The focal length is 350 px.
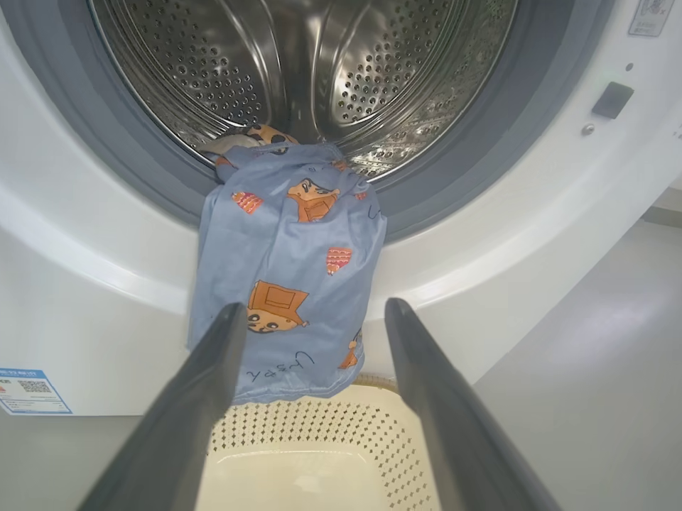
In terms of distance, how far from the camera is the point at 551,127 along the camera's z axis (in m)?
0.25

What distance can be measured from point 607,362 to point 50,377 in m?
0.92

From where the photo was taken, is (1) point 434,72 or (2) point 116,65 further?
(1) point 434,72

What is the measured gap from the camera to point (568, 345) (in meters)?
0.73

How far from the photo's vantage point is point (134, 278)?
0.880ft

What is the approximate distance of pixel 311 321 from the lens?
0.887 feet

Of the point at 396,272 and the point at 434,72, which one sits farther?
the point at 434,72

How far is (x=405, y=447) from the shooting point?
39.9 cm

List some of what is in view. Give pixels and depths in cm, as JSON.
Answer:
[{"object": "hanging garment", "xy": [290, 270], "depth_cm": 24.6}]

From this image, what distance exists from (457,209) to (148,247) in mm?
245

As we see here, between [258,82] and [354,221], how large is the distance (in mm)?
358

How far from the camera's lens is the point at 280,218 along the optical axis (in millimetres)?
244

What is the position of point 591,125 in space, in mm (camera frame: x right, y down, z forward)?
(178, -92, 250)

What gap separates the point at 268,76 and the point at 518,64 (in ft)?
1.20

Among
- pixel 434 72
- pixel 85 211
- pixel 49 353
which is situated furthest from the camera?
pixel 434 72

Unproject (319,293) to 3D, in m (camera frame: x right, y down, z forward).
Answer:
(-0.017, 0.028, 0.257)

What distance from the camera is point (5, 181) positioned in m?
0.20

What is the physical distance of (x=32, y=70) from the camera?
6.46 inches
